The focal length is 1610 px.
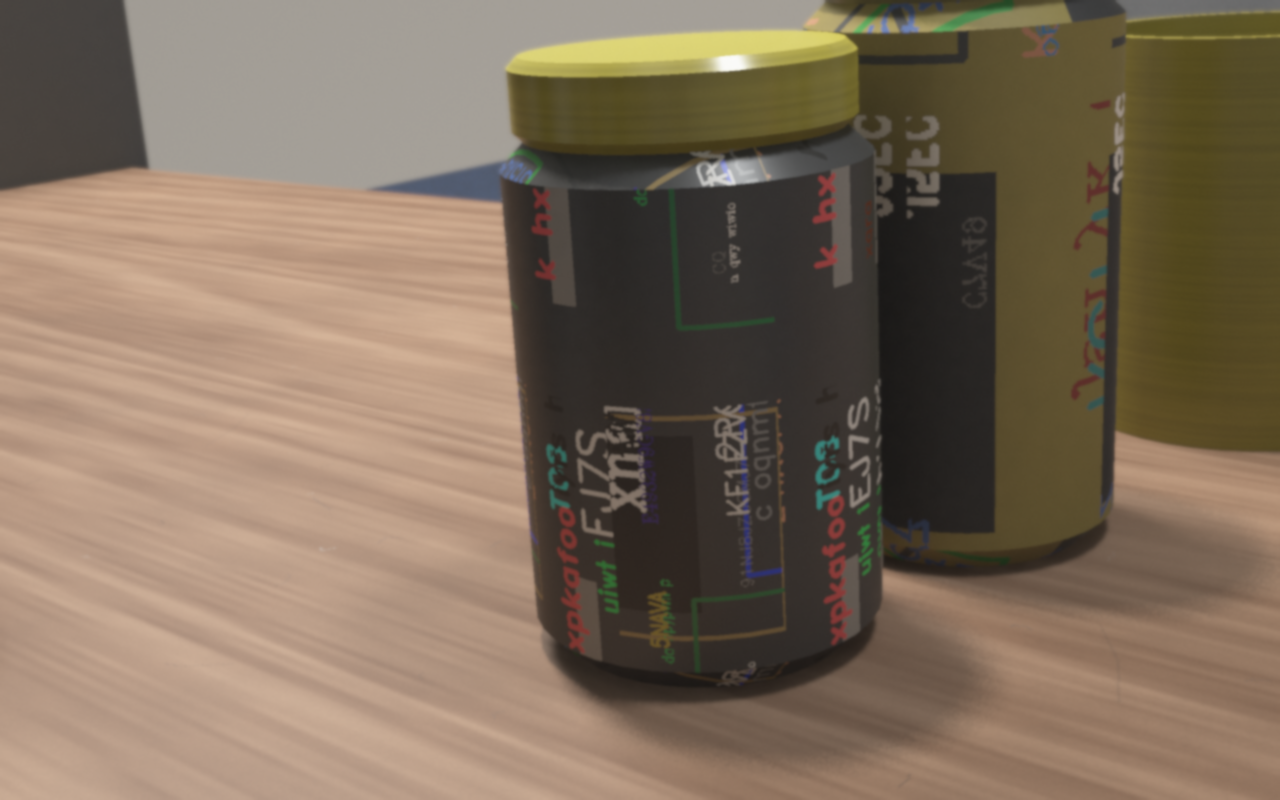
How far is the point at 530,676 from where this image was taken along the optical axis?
0.301 m

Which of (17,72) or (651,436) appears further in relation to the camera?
(17,72)

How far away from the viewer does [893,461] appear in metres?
0.332

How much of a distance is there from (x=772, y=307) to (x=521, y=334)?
0.048 metres

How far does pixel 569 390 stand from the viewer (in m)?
0.279

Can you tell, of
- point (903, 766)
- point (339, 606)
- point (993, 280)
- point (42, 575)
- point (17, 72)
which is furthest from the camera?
point (17, 72)

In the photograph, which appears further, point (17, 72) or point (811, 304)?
point (17, 72)

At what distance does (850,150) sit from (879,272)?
50 mm

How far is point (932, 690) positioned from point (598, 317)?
0.090 metres

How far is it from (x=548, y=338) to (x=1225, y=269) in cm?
18.9

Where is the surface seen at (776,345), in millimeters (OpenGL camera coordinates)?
(23, 9, -271)

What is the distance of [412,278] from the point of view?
653mm

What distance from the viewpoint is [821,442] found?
28.0cm

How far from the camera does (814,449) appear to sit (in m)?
0.280

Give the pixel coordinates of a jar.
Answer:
(696,350)

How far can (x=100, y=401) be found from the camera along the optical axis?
1.652 ft

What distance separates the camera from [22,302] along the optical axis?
0.654 m

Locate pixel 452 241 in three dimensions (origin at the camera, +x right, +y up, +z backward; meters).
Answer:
(-0.085, 0.072, -0.725)
